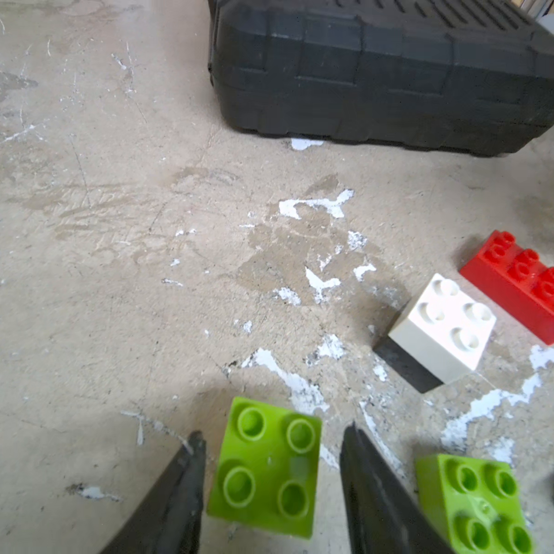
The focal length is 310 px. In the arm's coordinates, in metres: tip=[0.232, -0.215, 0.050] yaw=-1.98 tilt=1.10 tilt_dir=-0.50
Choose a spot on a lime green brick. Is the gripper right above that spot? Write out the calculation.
Lime green brick: pixel (266, 476)
Spot straight below the gripper: (280, 447)
Gap right in the picture ~ -0.004 m
Gap up in the picture ~ -0.007 m
Picture right, in the arm's axes = (cos(yaw), sin(yaw)) = (cos(-1.98), sin(-1.98)) = (-0.398, -0.917)
Picture up, in the arm's axes = (-sin(yaw), cos(yaw)) = (0.917, -0.398)
Move = gap right * picture right + gap up * picture up = -0.004 * (-0.398, -0.917) + (-0.007) * (0.917, -0.398) = (-0.005, 0.006) m
Target = tip + move = (0.232, -0.215) + (-0.005, 0.006) = (0.227, -0.209) m
Distance to move = sqrt((-0.005)**2 + 0.006**2) = 0.008 m
Lined up (within 0.02 m)? 0.008 < 0.02, so yes
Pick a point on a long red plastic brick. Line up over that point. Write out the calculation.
Long red plastic brick: pixel (528, 287)
Spot straight below the gripper: (280, 447)
Gap right in the picture ~ 0.153 m
Gap up in the picture ~ 0.085 m
Picture right, in the arm's axes = (cos(yaw), sin(yaw)) = (cos(-1.98), sin(-1.98)) = (-0.398, -0.917)
Picture up, in the arm's axes = (-sin(yaw), cos(yaw)) = (0.917, -0.398)
Move = gap right * picture right + gap up * picture up = 0.153 * (-0.398, -0.917) + 0.085 * (0.917, -0.398) = (0.017, -0.174) m
Target = tip + move = (0.232, -0.215) + (0.017, -0.174) = (0.249, -0.389) m
Distance to move = sqrt(0.017**2 + (-0.174)**2) = 0.175 m
Lined up already (within 0.02 m)? 0.175 >= 0.02, so no
